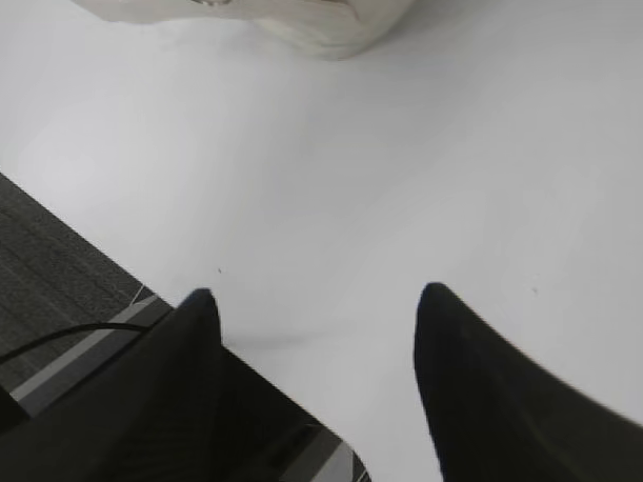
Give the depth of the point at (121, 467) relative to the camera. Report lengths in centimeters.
~6.6 cm

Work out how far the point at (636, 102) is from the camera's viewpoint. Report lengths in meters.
~0.241 m

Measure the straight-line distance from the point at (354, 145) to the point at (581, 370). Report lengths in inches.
~6.2 in

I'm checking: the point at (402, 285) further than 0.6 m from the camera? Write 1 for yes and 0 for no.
0

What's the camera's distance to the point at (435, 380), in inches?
~4.2 in

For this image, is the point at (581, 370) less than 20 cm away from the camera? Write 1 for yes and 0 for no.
0

